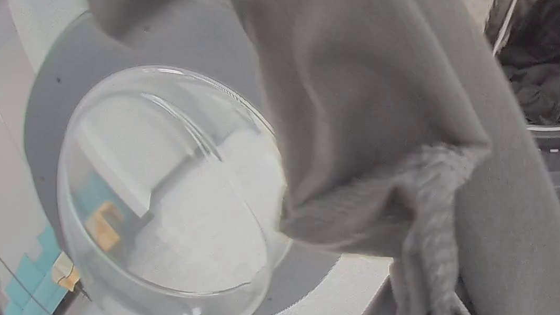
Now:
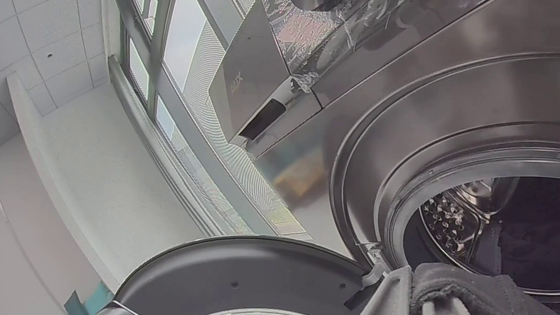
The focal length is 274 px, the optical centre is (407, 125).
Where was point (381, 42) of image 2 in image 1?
out of view
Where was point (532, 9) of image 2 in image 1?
out of view
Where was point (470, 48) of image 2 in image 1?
out of view
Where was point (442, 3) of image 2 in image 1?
out of view
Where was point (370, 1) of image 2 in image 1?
out of view
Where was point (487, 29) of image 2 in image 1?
out of view
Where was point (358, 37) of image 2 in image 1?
out of view
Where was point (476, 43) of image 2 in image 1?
out of view
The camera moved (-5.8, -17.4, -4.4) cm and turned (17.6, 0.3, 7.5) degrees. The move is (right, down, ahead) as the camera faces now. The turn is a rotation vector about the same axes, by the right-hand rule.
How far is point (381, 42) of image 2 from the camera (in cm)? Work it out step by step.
Same point in image 1: out of view, so can't triangulate
Depth ≈ 17.3 cm
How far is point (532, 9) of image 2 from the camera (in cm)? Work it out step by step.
Same point in image 1: out of view, so can't triangulate
Depth ≈ 12.9 cm
